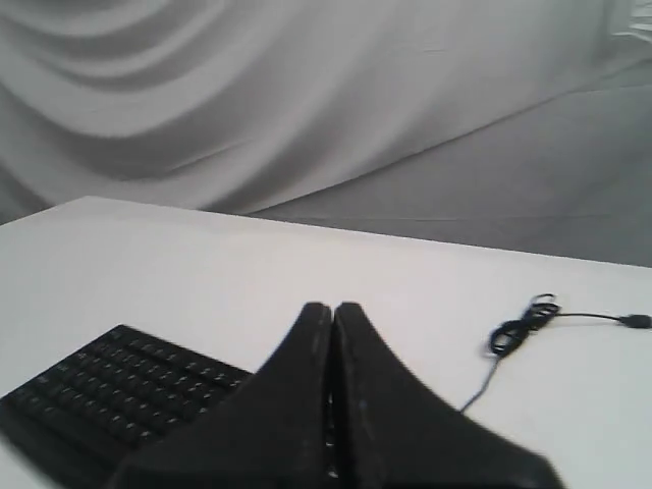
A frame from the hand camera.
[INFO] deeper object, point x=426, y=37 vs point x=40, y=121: Point x=40, y=121.
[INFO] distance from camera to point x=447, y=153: 900mm.
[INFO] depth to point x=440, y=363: 471mm.
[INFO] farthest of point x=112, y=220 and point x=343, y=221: Point x=343, y=221.
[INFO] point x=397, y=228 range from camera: 1010mm.
